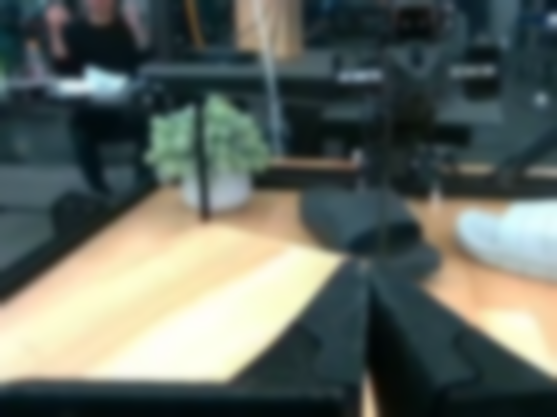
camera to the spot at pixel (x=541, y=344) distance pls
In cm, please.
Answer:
Around 39.7 centimeters
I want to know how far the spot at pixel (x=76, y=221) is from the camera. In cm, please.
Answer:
Around 65.8 centimeters
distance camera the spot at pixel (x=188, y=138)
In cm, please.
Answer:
Around 63.5 centimeters
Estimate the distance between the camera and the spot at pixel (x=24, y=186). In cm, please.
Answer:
Around 352.0 centimeters
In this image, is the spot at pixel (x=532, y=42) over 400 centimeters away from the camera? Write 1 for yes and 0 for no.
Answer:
0
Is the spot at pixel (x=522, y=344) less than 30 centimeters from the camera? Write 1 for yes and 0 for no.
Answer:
0
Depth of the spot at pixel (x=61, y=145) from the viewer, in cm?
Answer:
Around 358.3 centimeters
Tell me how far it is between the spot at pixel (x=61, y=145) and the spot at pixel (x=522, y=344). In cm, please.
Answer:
Around 363.4 centimeters
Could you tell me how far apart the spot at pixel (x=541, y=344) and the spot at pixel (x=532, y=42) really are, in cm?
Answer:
Around 326.4 centimeters
